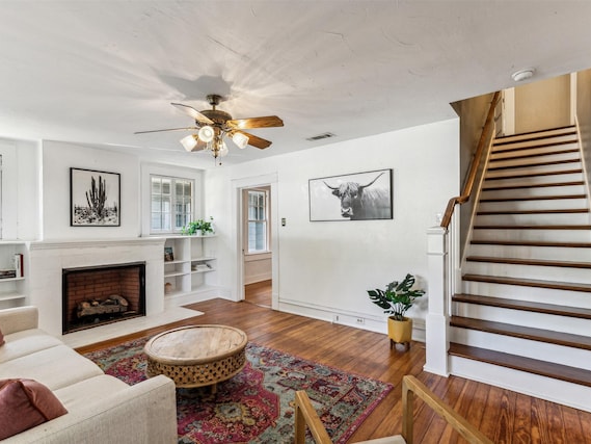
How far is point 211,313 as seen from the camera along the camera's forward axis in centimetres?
474

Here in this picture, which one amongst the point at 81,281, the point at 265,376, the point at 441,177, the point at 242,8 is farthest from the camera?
the point at 81,281

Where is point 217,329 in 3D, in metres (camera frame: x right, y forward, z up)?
(-0.73, 2.87, -1.00)

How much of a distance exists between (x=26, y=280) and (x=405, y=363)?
4370 mm

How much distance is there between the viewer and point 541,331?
2.75 m

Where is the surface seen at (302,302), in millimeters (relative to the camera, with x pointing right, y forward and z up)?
(100, 4669, -1196)

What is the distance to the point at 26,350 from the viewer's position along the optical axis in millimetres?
2156

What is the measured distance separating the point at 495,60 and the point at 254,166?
373 cm

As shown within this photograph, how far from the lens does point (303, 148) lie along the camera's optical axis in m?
4.53

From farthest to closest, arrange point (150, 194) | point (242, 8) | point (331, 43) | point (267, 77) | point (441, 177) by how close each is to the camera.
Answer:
point (150, 194), point (441, 177), point (267, 77), point (331, 43), point (242, 8)

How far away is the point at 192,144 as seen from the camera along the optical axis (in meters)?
2.58

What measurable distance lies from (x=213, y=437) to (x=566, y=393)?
2516 mm

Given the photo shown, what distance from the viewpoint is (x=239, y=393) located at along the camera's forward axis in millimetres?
2440

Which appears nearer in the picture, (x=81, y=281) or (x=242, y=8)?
(x=242, y=8)

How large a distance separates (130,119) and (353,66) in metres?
2.29

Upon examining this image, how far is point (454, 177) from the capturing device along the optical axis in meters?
3.48

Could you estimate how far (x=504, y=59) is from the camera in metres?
2.13

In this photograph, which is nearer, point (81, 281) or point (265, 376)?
point (265, 376)

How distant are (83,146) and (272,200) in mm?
2798

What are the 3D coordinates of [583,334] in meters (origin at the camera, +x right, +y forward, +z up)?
(2.34, 2.64, -0.91)

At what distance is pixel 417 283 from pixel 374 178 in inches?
53.8

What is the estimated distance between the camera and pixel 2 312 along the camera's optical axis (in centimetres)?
251

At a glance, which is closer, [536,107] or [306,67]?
[306,67]
